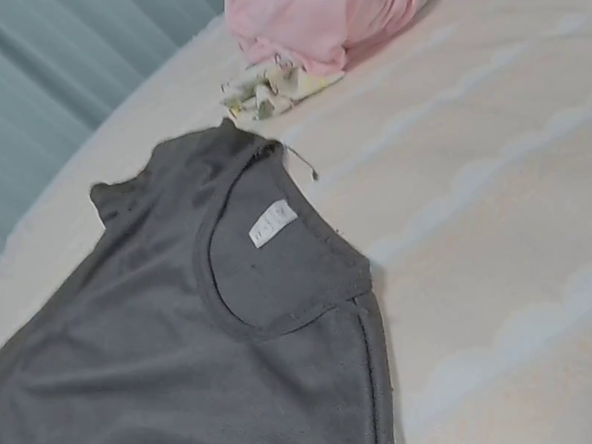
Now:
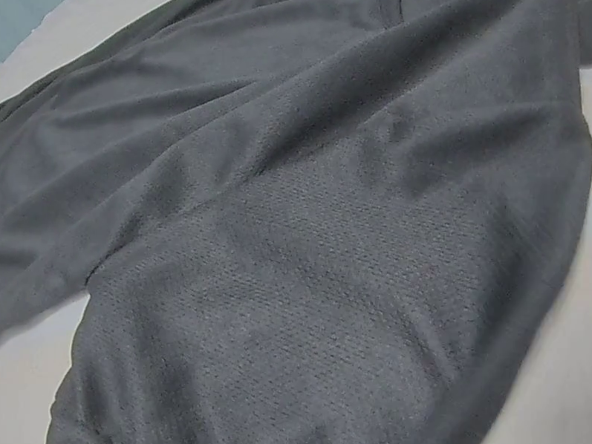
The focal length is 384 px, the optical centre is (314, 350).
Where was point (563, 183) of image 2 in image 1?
[300, 438]
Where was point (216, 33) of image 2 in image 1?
[109, 303]
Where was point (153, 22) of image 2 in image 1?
[72, 285]
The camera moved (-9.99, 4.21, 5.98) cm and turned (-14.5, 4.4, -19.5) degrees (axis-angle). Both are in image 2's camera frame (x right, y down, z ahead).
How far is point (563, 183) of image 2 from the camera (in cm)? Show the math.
Same point in image 1: (300, 438)
Lens distortion: too large to triangulate
Depth: about 10.0 cm
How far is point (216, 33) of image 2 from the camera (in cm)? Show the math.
Same point in image 1: (109, 303)
Lens distortion: too large to triangulate
Depth: about 21.7 cm
